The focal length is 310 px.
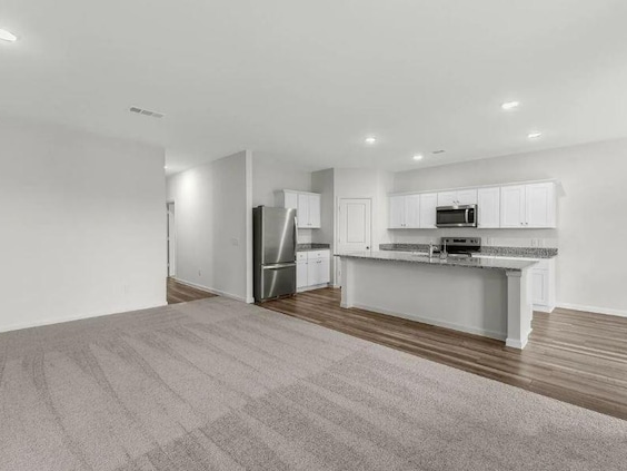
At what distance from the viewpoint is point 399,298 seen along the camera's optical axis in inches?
193

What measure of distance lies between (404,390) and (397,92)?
9.78 feet

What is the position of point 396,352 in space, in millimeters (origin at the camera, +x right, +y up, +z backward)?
(936, -1318, -3488)

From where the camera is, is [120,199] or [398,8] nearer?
[398,8]

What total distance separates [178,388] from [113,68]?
2.96 m

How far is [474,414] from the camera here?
2313 millimetres

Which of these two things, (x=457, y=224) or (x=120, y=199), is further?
(x=457, y=224)

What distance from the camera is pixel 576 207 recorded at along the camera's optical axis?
5.32 m

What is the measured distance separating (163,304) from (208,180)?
2.82 metres

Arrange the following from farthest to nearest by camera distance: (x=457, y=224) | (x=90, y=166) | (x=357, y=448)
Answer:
(x=457, y=224)
(x=90, y=166)
(x=357, y=448)

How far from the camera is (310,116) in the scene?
410 cm

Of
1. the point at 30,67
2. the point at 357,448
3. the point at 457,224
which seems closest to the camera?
the point at 357,448

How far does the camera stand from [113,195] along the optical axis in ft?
16.6

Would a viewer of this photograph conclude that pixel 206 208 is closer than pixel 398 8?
No

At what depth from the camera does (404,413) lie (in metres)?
2.33

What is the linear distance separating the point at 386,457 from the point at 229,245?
16.5ft

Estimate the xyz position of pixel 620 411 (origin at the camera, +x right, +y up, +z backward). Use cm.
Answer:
(236, -135, -238)

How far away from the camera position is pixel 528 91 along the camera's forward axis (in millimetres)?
3326

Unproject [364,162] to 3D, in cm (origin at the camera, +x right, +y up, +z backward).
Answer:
(111, 161, -677)

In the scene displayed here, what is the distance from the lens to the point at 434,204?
6732 mm

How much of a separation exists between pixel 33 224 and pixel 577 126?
7843 millimetres

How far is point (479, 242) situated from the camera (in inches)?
248

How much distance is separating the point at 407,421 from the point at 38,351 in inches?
157
